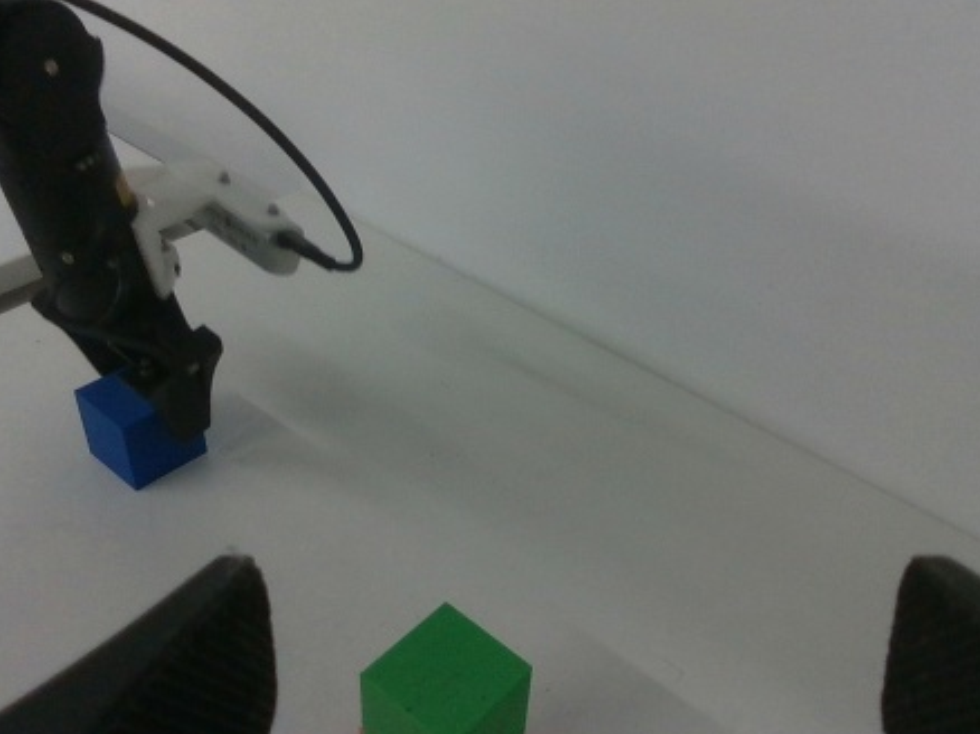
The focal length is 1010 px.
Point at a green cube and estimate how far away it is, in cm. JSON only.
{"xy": [446, 683], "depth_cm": 40.2}
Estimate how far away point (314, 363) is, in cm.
69.9
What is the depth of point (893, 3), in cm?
50.6
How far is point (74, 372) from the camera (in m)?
0.673
